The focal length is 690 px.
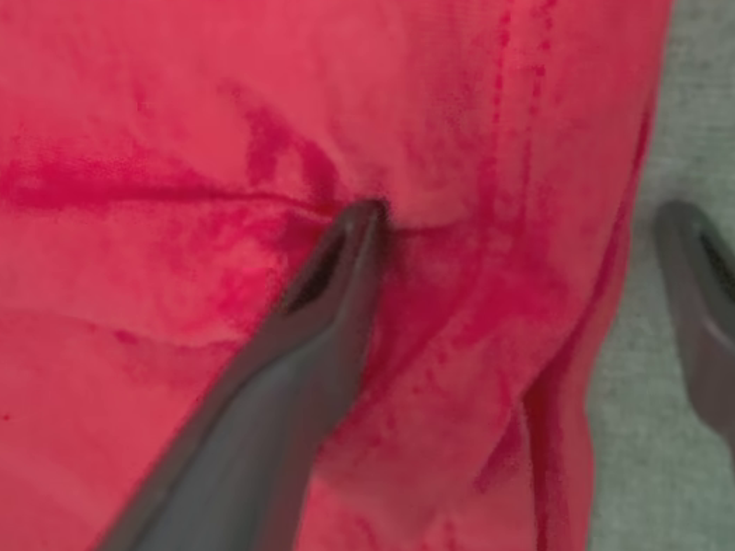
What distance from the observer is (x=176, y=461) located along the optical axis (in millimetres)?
73

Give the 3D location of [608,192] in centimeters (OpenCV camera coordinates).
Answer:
(3.2, -1.1, 8.8)

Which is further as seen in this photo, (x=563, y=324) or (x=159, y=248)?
(x=159, y=248)

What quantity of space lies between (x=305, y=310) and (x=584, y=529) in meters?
0.06

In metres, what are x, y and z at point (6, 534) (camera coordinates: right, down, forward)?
(-0.077, 0.055, 0.173)

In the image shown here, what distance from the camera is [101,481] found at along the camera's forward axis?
0.497 feet

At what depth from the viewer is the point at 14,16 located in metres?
0.12

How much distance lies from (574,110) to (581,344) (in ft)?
0.12

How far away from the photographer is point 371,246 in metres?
0.10

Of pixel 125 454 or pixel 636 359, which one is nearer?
pixel 636 359

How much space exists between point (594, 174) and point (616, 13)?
0.02m

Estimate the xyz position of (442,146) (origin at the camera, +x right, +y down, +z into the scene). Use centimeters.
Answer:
(1.0, -1.8, 9.5)

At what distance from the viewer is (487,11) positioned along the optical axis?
0.09 meters

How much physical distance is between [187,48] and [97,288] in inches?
1.76

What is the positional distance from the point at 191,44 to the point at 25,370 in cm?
7.7

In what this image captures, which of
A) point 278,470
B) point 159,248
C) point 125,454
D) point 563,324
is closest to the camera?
point 278,470

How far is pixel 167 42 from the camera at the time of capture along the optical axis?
0.11 meters

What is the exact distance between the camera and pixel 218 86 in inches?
4.23

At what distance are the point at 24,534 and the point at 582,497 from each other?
12.2 centimetres

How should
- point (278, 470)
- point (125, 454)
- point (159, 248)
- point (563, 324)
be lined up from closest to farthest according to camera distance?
point (278, 470)
point (563, 324)
point (159, 248)
point (125, 454)

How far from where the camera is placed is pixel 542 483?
112 millimetres

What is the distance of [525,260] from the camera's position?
3.79 inches

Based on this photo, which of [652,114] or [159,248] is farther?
[159,248]
